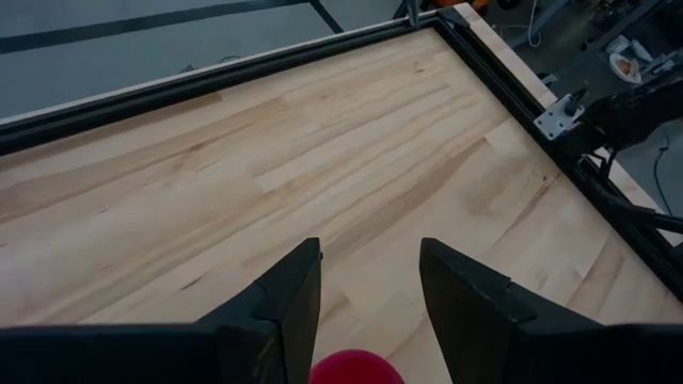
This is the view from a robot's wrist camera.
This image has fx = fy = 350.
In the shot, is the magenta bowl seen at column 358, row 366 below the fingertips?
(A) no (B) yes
(B)
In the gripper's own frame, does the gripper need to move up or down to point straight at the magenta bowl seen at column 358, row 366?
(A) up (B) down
(B)
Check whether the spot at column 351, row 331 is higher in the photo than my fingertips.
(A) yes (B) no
(B)
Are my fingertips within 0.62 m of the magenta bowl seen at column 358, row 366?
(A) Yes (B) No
(A)
